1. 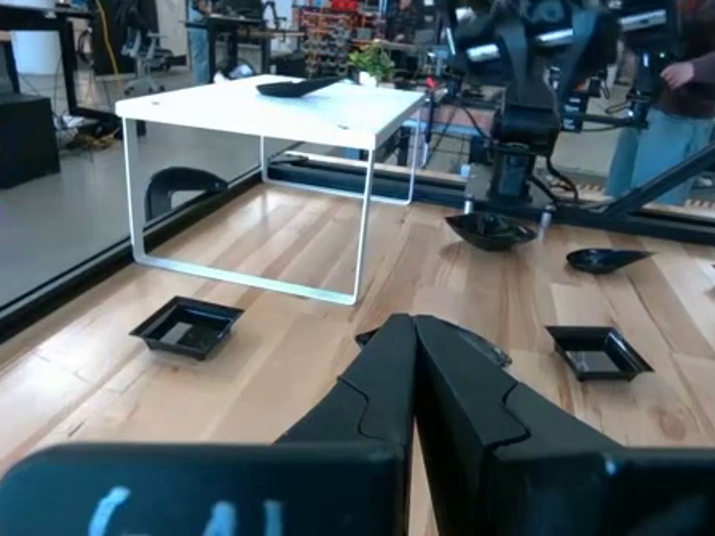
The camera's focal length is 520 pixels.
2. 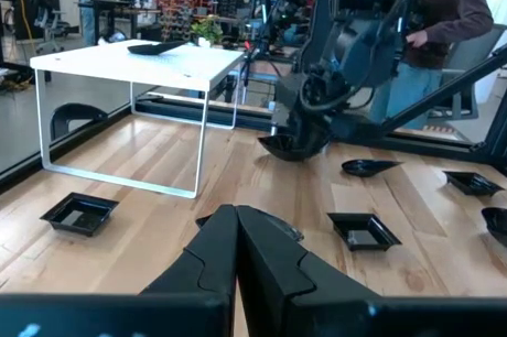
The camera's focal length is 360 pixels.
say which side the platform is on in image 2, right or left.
left
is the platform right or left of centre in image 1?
left
